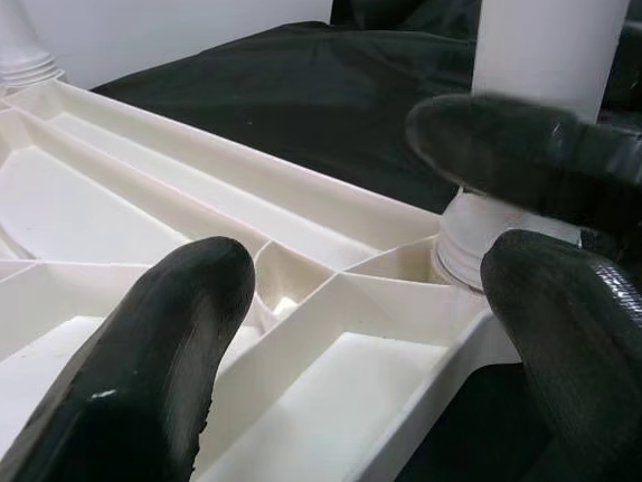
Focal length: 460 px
Input: What distance is the spot at pixel <315, 298> from the camera at (meters)? Answer in JSON.
Output: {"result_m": 0.156}
Input: Out of the spot at pixel <85, 123> and the spot at pixel <508, 36>, which one is the farther away? Answer in JSON.
Output: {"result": "spot at pixel <85, 123>"}
Input: depth of the spot at pixel <604, 351>
[meters] Answer in JSON.
Output: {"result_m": 0.062}
Input: Determine whether the spot at pixel <387, 258> is positioned at a distance of less than 0.092m from the camera. Answer in JSON.
Output: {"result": false}
